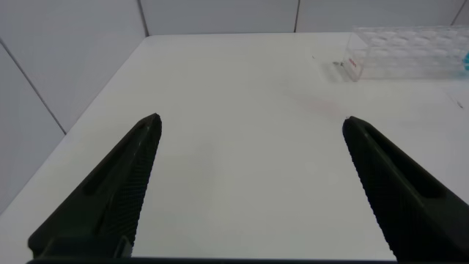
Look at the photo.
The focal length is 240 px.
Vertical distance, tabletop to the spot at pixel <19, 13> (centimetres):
16
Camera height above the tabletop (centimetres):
23
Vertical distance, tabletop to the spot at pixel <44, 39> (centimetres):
12
